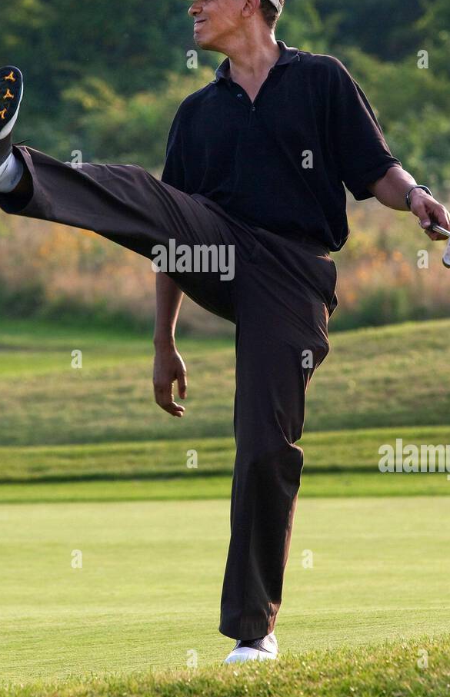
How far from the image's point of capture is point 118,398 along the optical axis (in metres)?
36.4

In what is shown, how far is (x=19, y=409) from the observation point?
36151 mm

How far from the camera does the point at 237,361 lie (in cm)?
916

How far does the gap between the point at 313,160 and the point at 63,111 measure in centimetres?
7024

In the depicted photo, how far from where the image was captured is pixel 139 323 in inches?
2154

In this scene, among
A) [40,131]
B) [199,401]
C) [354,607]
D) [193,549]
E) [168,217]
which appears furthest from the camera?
[40,131]

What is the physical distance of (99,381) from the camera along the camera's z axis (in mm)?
38186

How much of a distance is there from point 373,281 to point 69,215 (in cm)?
3946

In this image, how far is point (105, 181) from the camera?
28.4 ft

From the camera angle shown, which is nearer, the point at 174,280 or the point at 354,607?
the point at 174,280

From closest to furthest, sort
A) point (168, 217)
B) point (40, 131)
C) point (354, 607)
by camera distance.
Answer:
point (168, 217) < point (354, 607) < point (40, 131)

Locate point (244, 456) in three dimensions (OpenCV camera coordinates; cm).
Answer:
(6, 31, 917)

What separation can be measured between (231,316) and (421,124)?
55.1 m

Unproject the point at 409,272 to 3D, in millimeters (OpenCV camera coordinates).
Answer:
(2767, -1141, 47143)

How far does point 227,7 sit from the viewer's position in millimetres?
9758

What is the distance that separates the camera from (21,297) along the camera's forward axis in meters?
57.6

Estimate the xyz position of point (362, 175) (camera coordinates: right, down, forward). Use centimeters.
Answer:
(42, -53, 965)

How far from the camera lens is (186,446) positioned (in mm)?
30768

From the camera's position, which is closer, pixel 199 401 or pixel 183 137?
pixel 183 137

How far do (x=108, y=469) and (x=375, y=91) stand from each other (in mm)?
46066

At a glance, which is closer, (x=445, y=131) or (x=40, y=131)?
(x=445, y=131)

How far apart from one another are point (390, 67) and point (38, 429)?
4423 centimetres

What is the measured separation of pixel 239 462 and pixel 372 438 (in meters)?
21.6
